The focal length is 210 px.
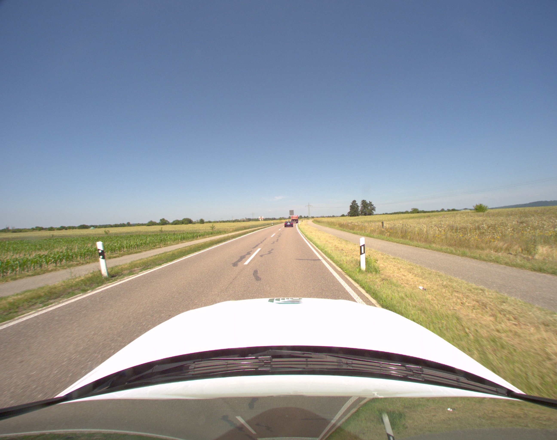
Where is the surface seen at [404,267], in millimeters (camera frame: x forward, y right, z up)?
(6746, 3937, -1554)

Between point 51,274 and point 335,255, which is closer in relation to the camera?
point 335,255

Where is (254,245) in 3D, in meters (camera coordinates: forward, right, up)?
(12.90, -1.73, -1.60)

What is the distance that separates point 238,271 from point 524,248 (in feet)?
37.2

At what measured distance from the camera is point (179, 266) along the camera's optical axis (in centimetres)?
699

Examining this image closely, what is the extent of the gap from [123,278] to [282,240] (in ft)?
34.2

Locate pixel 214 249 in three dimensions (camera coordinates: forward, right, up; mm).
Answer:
(11244, -3636, -1627)

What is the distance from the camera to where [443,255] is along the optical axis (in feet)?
30.5

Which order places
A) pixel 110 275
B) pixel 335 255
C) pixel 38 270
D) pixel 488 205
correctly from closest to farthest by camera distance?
pixel 110 275 → pixel 335 255 → pixel 38 270 → pixel 488 205

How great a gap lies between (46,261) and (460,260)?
18502mm

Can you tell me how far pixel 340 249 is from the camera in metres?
10.1

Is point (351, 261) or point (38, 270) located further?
point (38, 270)

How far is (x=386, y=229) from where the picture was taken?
2058 cm

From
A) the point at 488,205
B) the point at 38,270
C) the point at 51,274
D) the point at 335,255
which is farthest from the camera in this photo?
the point at 488,205

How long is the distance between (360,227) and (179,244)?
20.9 m

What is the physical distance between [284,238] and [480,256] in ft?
38.9

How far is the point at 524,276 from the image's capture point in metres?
5.95

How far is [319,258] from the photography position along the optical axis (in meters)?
8.04

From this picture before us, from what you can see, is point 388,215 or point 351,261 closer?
point 351,261

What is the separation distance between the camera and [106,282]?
5481 millimetres

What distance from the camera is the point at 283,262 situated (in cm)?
745

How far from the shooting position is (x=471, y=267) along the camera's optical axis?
7205 mm

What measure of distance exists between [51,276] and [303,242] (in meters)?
12.0
